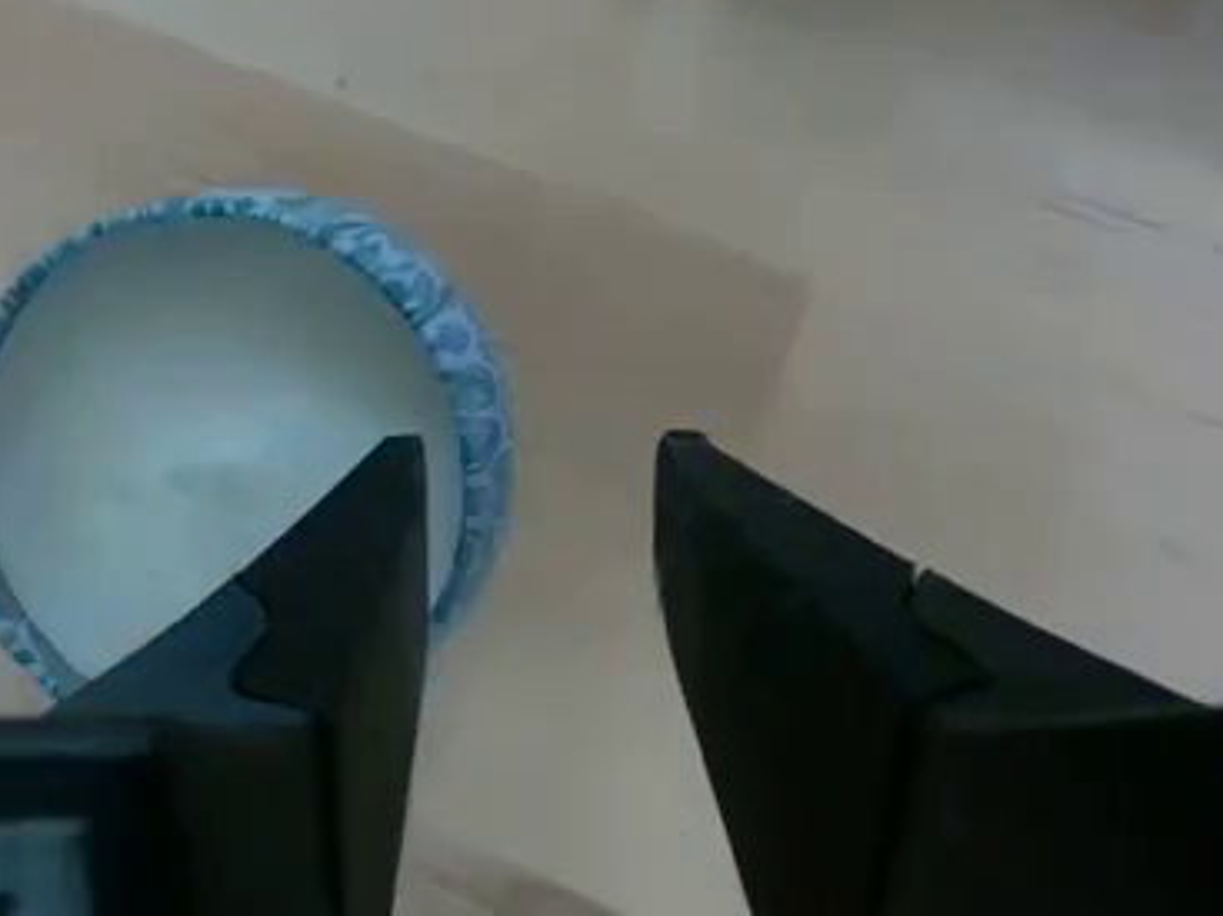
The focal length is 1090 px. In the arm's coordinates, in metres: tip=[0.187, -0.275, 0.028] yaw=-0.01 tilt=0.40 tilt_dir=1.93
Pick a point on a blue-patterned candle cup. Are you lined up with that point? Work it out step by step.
Blue-patterned candle cup: pixel (234, 334)
Where the gripper would land: (581, 450)
Error right in the image ≈ -0.037 m
Error up in the image ≈ 0.017 m
Image right, in the arm's axes = (cos(yaw), sin(yaw)) = (cos(-0.01), sin(-0.01)) = (1.000, -0.010)
Image up, in the arm's axes = (-sin(yaw), cos(yaw)) = (0.010, 1.000)
Move = error right × image right + error up × image up = -0.037 × (1.000, -0.010) + 0.017 × (0.010, 1.000) = (-0.037, 0.017) m
Goal = tip + move = (0.187, -0.275) + (-0.037, 0.017) = (0.150, -0.258) m
Length of the move = √((-0.037)² + 0.017²) = 0.041 m
Lined up (within 0.02 m)? 0.041 ≥ 0.02, so no
